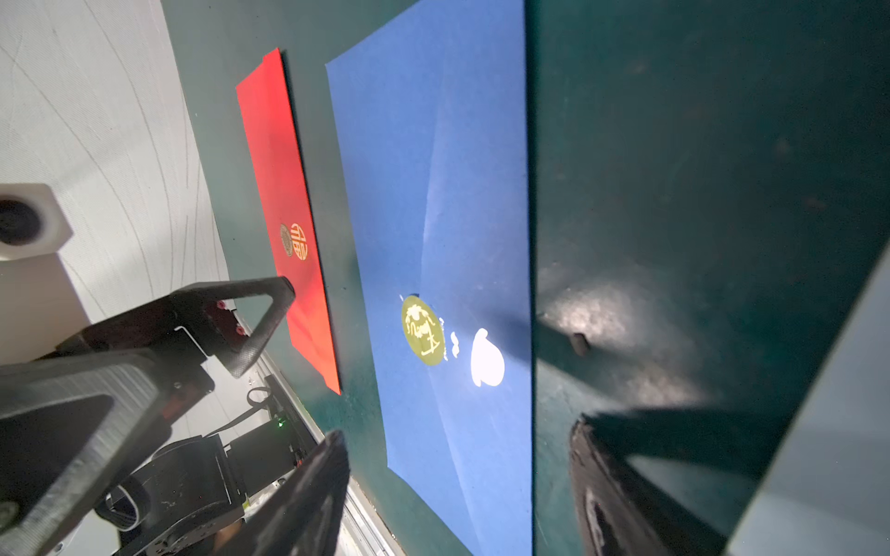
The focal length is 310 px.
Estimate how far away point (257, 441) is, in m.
0.346
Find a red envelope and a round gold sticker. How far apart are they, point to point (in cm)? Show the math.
Red envelope: pixel (267, 116), depth ≈ 21.9 cm
Round gold sticker: pixel (422, 327), depth ≈ 14.1 cm
Gap across the image ≈ 17.2 cm
Depth gap = 21.9 - 14.1 = 7.8 cm
Total distance = sqrt(gap across the image^2 + depth gap^2) = sqrt(17.2^2 + 7.8^2) = 18.9 cm
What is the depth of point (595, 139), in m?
0.073
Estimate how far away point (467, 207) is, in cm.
10.5
